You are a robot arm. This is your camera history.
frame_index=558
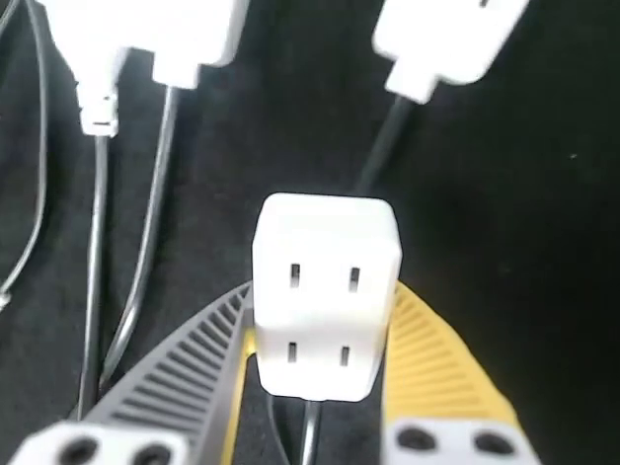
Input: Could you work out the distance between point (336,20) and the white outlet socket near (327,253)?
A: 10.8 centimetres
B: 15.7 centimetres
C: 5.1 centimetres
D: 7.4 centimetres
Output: D
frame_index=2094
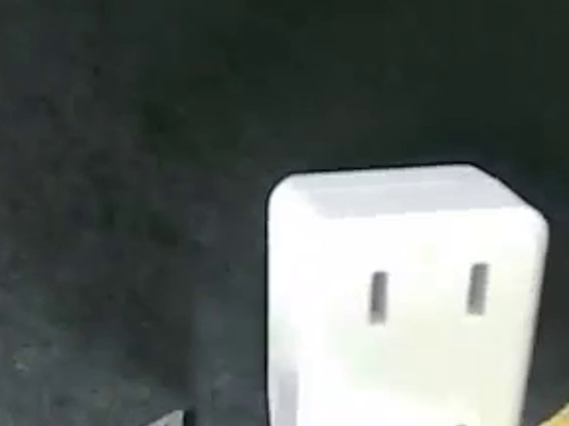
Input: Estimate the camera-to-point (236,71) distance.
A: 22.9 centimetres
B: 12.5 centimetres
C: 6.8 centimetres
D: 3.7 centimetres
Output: B
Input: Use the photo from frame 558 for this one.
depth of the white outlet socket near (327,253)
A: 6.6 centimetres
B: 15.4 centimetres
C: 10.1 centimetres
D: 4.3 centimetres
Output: C
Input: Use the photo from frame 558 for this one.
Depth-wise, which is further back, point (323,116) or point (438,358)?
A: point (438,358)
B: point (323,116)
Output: B
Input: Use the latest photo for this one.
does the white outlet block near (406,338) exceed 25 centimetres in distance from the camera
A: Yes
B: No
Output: B
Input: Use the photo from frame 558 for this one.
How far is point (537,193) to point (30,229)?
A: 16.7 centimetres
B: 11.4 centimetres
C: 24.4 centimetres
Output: A
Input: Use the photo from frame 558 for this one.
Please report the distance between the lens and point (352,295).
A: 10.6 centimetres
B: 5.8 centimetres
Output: A
